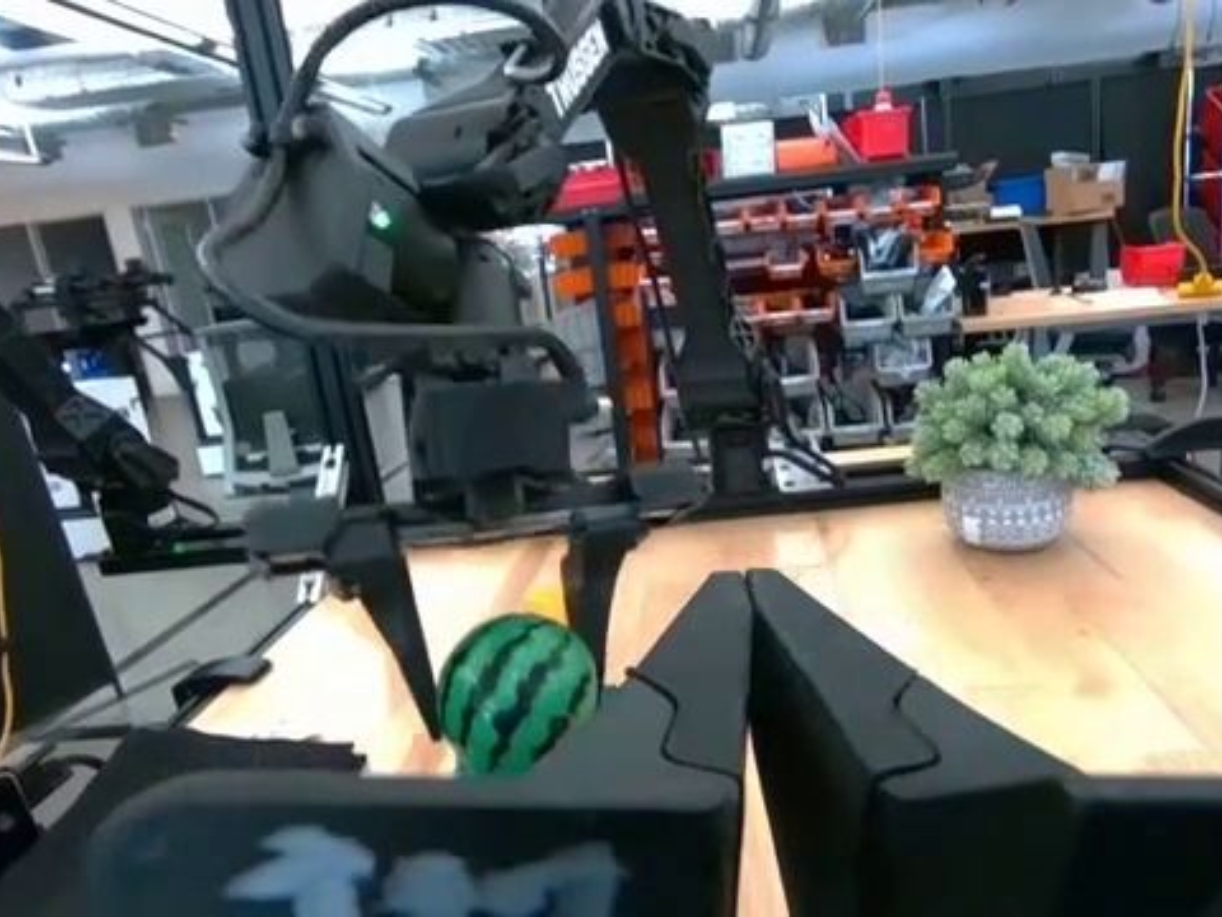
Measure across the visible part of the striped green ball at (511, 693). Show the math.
Physical size ~ 5.8 cm
Endpoints: (443, 728), (589, 655)
Size in the image = sqrt((589 - 443)**2 + (728 - 655)**2) = 163 px
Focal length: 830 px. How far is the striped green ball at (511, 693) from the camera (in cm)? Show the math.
Distance = focal length * physical size / size in the image = 830 * 5.8 / 163 = 29.5 cm
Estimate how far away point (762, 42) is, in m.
3.918
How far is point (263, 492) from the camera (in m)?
3.027
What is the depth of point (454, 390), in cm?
29.5
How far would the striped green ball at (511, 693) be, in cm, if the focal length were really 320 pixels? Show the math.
Distance = focal length * physical size / size in the image = 320 * 5.8 / 163 = 11.4 cm
